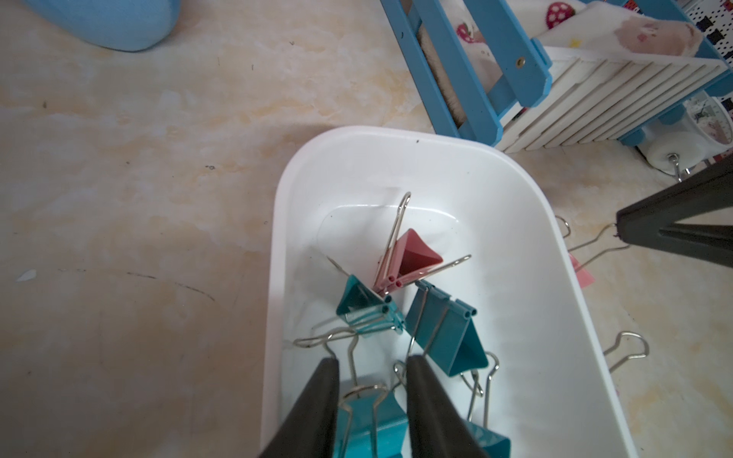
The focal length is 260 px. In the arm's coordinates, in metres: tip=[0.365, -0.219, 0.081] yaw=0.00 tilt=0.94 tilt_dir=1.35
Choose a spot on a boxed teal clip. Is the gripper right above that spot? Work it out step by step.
Boxed teal clip: pixel (373, 423)
Going straight down, the gripper lands at: (334, 364)
Offset right in the image ≈ 0.015 m
Offset up in the image ≈ -0.023 m
Image right, in the arm's axes = (cos(yaw), sin(yaw)) = (cos(0.00), sin(0.00)) = (1.000, 0.000)
Image up, in the arm's axes = (-sin(yaw), cos(yaw)) = (0.000, 1.000)
Move = offset right × image right + offset up × image up = 0.015 × (1.000, 0.000) + (-0.023) × (0.000, 1.000) = (0.015, -0.023) m
Target = tip + move = (0.365, -0.219) + (0.015, -0.023) = (0.380, -0.242) m
Length of the move = √(0.015² + (-0.023)²) = 0.027 m
Lined up (within 0.02 m)? 0.027 ≥ 0.02, so no
